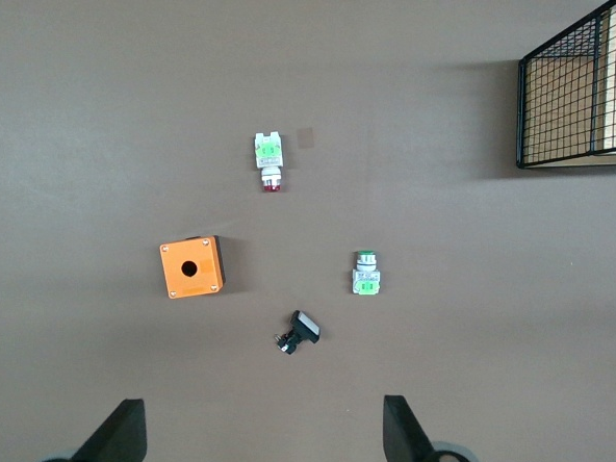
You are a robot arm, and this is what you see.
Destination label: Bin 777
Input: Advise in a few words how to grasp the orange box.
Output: Grip it by two opposite sides.
Input: how far forward must the claw go to be level with the orange box at 191,265
Report lengths in mm. Answer in JSON.
Output: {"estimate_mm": 401}
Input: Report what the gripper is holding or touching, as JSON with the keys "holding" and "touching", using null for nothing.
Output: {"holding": null, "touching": null}
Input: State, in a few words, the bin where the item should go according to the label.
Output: Bin 777
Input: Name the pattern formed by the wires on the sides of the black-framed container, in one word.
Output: Grid
Input: Should the hand be moved left or right to match up with the orange box at 191,265? Answer in JSON.
Output: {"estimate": "left"}
